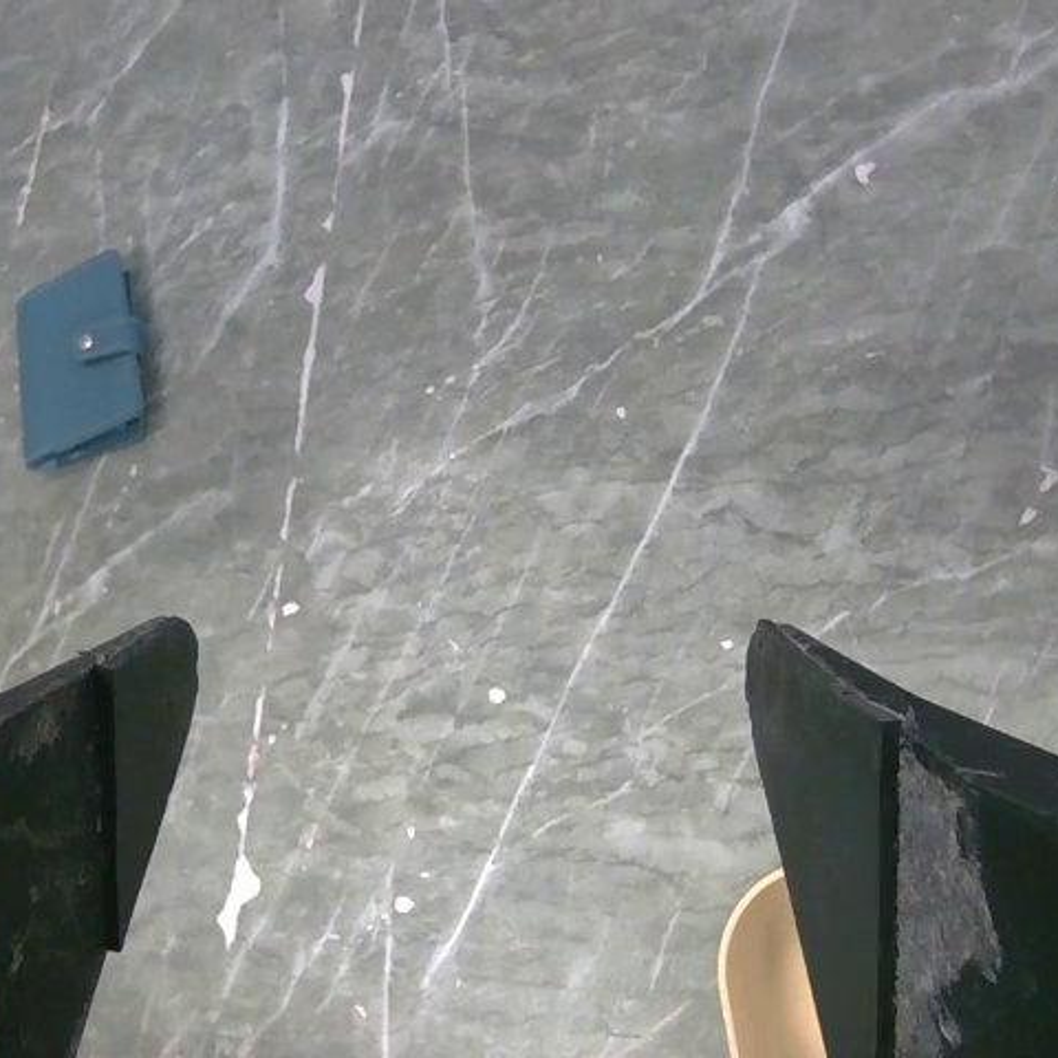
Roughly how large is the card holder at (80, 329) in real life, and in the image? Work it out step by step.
Physical size: about 11.1 cm
Opposite edges: (77, 264), (88, 458)
Size in pixels = sqrt((88 - 77)^2 + (458 - 264)^2) = 194 px
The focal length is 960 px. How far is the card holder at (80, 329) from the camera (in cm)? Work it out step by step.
Depth = focal length * physical size / size in pixels = 960 * 11.1 / 194 = 54.9 cm
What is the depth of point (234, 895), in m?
0.427
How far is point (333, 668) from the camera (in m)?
0.434
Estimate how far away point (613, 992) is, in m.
0.360
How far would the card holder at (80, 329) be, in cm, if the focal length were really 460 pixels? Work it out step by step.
Depth = focal length * physical size / size in pixels = 460 * 11.1 / 194 = 26.3 cm
